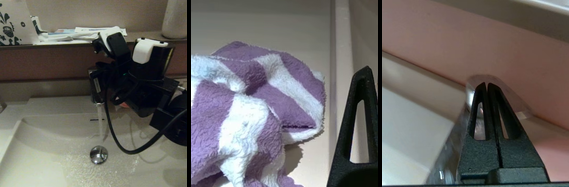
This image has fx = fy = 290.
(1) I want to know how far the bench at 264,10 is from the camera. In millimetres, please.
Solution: Approx. 416mm
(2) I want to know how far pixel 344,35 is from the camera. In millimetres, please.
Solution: Approx. 263mm
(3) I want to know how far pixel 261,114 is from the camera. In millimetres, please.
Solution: Approx. 196mm
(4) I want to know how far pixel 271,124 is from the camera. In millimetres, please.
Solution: Approx. 197mm
